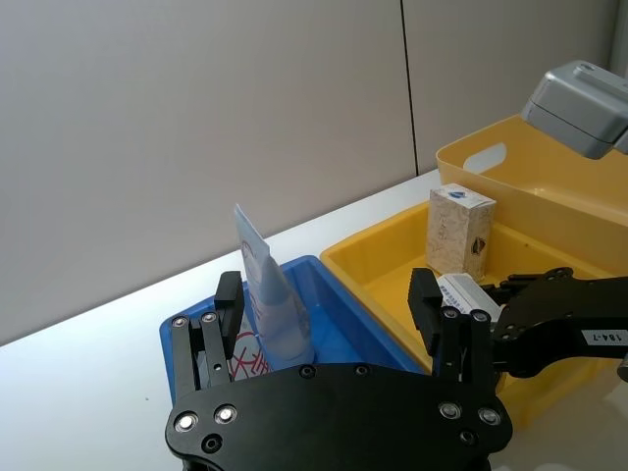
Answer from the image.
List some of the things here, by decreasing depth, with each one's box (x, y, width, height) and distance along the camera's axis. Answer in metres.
1. yellow plastic bin: [437, 116, 191, 159], 0.561 m
2. yellow plastic bin: [321, 203, 294, 224], 0.466 m
3. blue plastic bin: [160, 256, 262, 141], 0.406 m
4. beige cardboard box: [426, 183, 70, 98], 0.396 m

